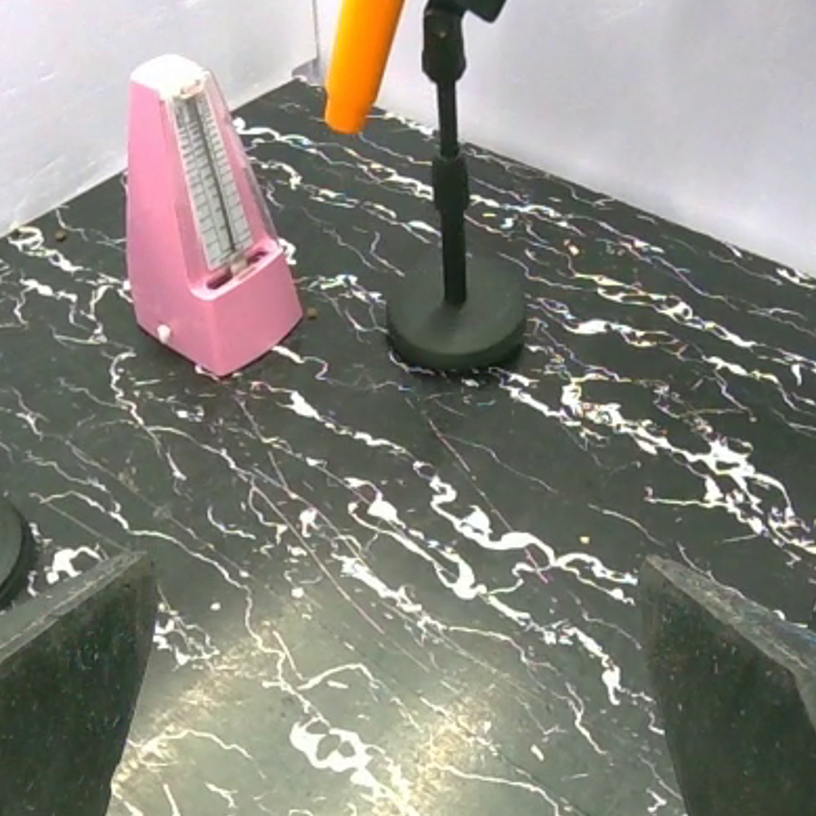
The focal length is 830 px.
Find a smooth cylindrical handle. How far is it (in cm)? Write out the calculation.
Pixel: (372, 7)
Edges: (336, 46), (389, 57)
Span in the image = sqrt((389 - 336)**2 + (57 - 46)**2) = 54 px
Actual span ~ 3.1 cm
Depth = focal length * actual span / span in the image = 830 * 3.1 / 54 = 47.6 cm
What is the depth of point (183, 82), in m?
0.494
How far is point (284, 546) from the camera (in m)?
0.516
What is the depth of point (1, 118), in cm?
67.4
